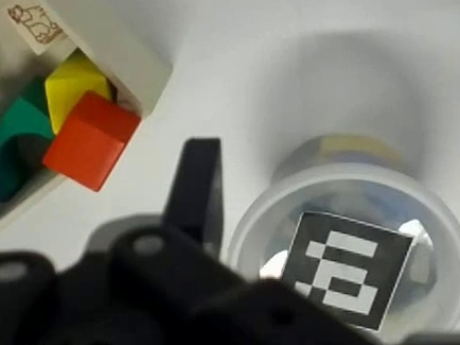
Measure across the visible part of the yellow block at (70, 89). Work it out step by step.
Actual size ≈ 2.9 cm
Endpoints: (48, 104), (99, 71)
Size in the image = √((99 - 48)² + (104 - 71)²) = 61 px
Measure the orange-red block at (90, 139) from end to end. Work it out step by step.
Actual size ≈ 3.9 cm
Endpoints: (69, 177), (112, 103)
Size in the image = √((112 - 69)² + (177 - 103)²) = 86 px
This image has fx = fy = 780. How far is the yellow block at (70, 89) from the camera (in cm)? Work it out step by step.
Distance from the camera = focal length × actual size / size in the image = 780 × 2.9 / 61 = 37.1 cm
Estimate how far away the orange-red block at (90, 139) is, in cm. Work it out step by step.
Distance from the camera = focal length × actual size / size in the image = 780 × 3.9 / 86 = 35.4 cm
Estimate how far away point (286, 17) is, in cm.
42.1
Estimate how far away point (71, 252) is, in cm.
48.9
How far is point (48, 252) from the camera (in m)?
0.490
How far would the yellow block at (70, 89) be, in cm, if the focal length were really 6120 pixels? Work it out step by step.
Distance from the camera = focal length × actual size / size in the image = 6120 × 2.9 / 61 = 291.0 cm
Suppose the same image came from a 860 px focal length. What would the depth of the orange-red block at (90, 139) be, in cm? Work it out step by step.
Distance from the camera = focal length × actual size / size in the image = 860 × 3.9 / 86 = 39.0 cm
